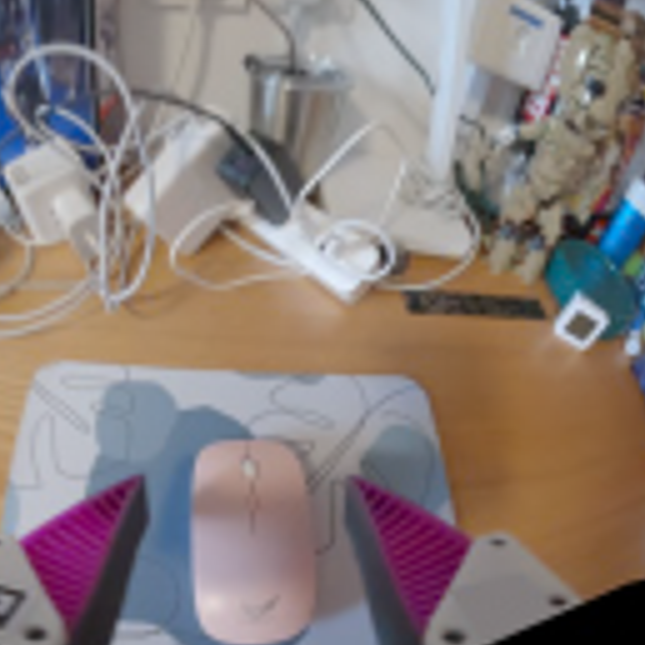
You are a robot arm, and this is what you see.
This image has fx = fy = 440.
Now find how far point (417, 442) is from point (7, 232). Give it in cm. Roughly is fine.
37
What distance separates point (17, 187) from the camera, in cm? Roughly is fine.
27
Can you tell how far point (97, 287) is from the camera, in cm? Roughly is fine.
29
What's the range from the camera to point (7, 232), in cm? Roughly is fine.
31
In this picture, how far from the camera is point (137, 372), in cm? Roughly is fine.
26
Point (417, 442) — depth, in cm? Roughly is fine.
28
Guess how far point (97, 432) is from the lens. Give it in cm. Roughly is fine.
23
